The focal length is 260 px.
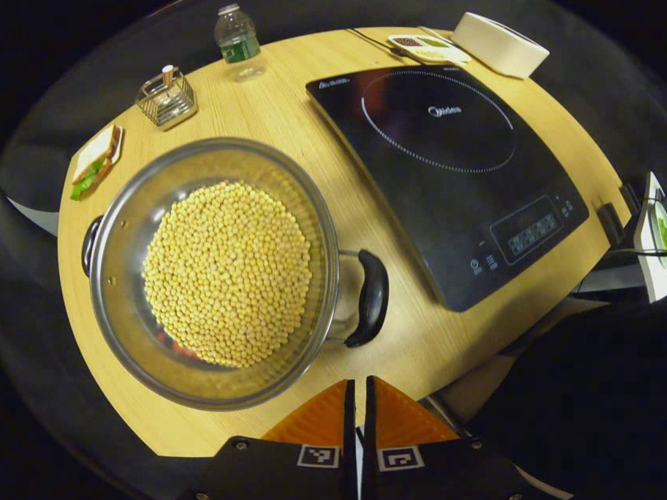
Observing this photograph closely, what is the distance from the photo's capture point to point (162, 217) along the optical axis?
0.244 metres

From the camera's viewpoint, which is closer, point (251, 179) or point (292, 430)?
point (292, 430)

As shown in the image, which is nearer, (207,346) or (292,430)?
(292,430)

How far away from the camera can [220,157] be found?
222 millimetres

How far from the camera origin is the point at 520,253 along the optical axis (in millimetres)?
194

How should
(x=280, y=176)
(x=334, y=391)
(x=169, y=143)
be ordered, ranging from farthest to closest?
(x=169, y=143) → (x=280, y=176) → (x=334, y=391)

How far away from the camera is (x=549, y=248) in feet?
0.630

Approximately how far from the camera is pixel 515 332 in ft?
0.728

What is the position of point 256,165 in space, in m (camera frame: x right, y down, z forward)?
(-0.075, -0.092, 0.225)

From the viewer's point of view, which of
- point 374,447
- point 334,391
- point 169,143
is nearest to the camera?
point 374,447

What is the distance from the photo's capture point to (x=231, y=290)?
23.1 centimetres

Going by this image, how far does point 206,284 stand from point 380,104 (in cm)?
29.0

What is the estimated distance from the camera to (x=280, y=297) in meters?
0.233

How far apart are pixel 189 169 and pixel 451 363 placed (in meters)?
0.363

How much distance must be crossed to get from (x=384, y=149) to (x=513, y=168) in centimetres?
14.5

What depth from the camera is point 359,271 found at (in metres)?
0.247

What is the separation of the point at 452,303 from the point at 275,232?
7.10 inches

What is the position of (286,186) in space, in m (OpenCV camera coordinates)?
(-0.044, -0.066, 0.220)

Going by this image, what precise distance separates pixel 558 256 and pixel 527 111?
304 mm

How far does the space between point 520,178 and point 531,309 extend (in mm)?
175

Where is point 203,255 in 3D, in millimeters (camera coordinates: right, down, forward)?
(-135, 4, 239)

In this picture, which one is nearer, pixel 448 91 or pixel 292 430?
pixel 292 430

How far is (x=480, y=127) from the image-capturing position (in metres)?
0.226
